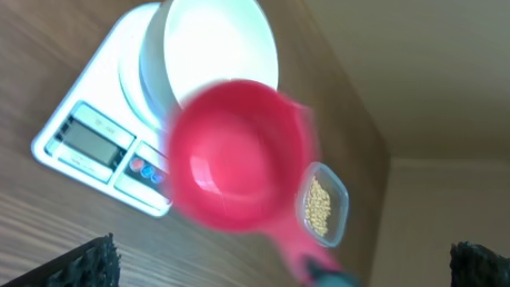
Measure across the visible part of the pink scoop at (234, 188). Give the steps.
True size ≈ 7.8 cm
Edges: (172, 200), (302, 176)
Size in the image = √((302 - 172)² + (200 - 176)²) = 132 px
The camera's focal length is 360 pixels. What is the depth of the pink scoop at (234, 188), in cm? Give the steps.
Distance from the camera = focal length × true size / size in the image = 360 × 7.8 / 132 = 21.3 cm
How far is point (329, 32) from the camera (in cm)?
74.4
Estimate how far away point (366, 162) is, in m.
0.935
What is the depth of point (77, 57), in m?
0.340
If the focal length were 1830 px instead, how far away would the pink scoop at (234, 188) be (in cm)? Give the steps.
Distance from the camera = focal length × true size / size in the image = 1830 × 7.8 / 132 = 108.1 cm
